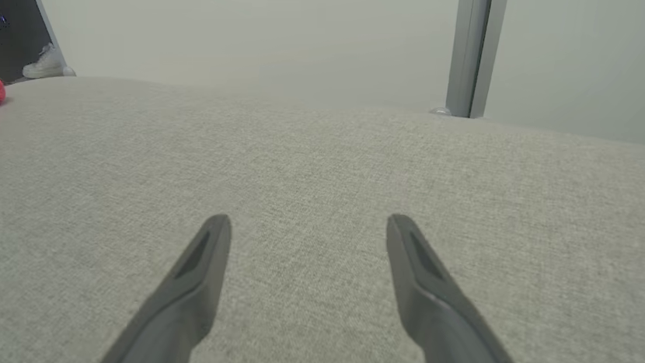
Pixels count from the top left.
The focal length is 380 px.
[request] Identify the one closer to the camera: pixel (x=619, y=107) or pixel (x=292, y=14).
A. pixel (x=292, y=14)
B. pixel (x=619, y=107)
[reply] B
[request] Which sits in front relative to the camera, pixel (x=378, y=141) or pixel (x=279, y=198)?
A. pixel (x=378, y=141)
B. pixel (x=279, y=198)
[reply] B
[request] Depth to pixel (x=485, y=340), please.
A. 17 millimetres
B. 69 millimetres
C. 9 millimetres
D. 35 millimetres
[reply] B
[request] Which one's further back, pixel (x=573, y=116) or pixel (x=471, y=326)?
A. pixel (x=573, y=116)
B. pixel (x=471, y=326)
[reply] A
